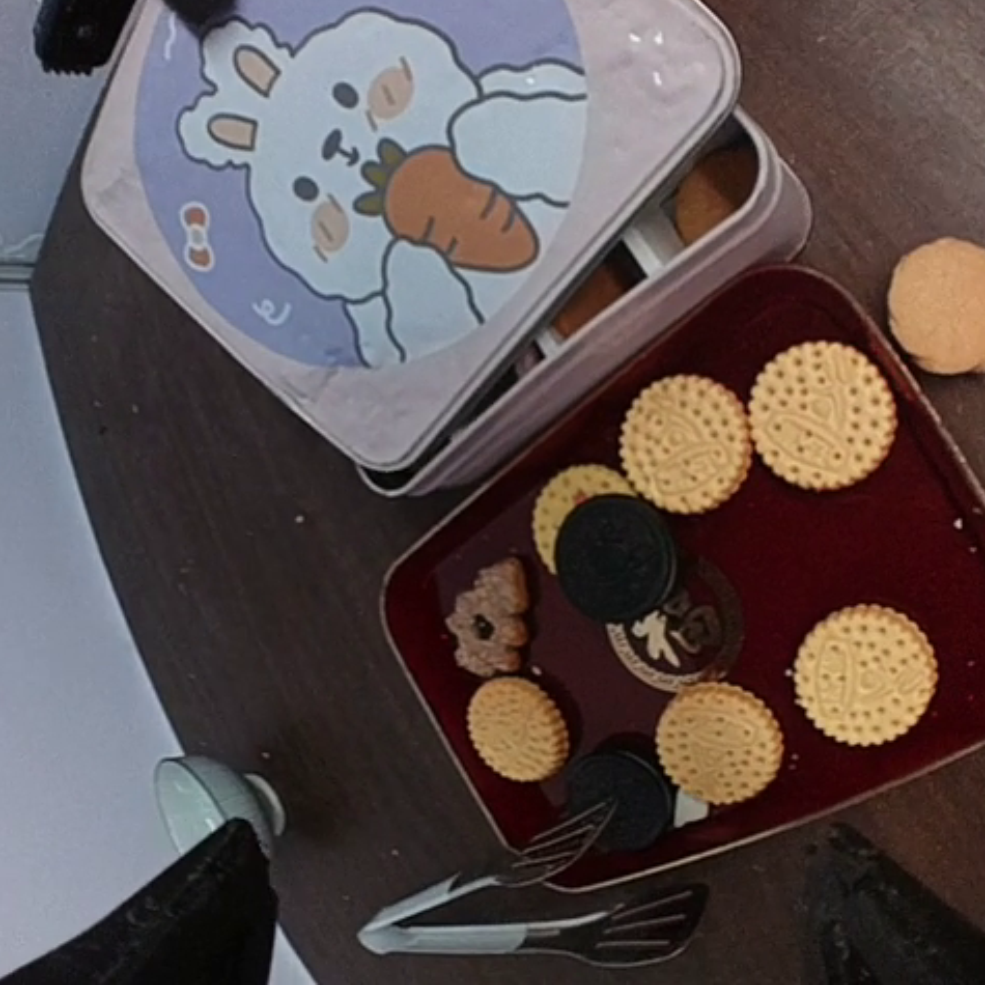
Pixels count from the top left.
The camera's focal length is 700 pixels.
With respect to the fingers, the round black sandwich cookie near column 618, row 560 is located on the right.
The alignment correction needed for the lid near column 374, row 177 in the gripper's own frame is 4.9 cm left and 9.9 cm up.
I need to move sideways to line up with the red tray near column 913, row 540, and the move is 12.2 cm right.
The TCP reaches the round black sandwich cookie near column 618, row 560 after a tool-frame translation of 2.9 cm right, 2.8 cm down and 14.7 cm forward.
